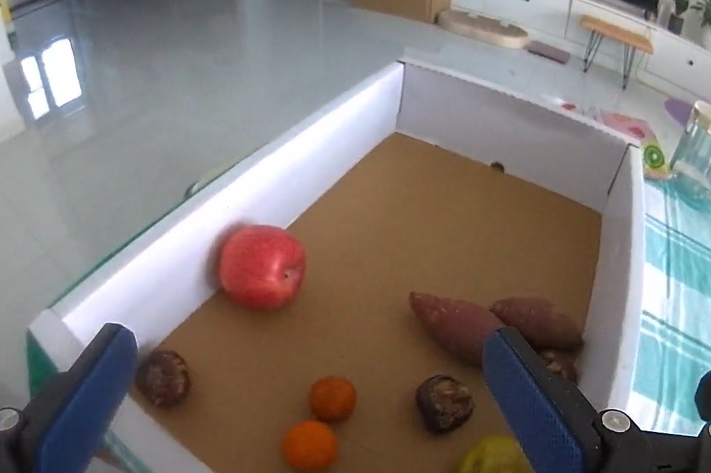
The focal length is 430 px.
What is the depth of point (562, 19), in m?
2.202
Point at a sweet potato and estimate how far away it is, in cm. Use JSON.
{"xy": [457, 325], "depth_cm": 29.9}
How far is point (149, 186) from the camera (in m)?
1.366
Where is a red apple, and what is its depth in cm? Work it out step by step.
Location: (260, 259)
Endpoints: (219, 267), (305, 267)
Apparent span = 305 − 219 = 86 px
Real span ≈ 6.6 cm
Distance = focal length × real span / apparent span = 430 × 6.6 / 86 = 33.0 cm
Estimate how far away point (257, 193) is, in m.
0.348
